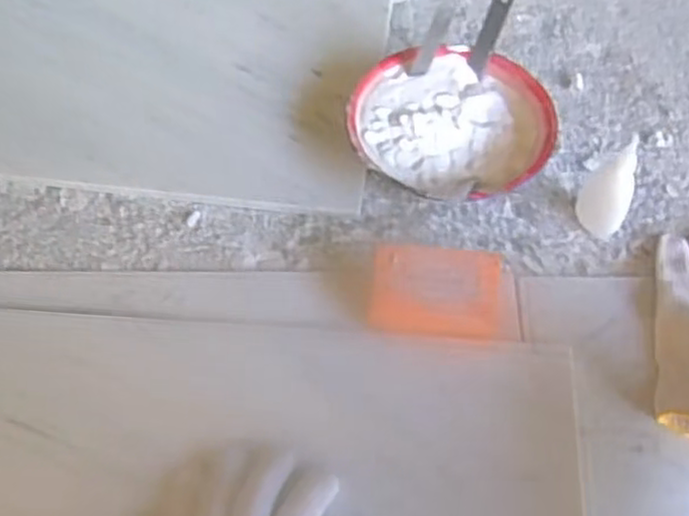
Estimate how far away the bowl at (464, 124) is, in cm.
61.0
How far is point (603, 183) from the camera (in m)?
0.54
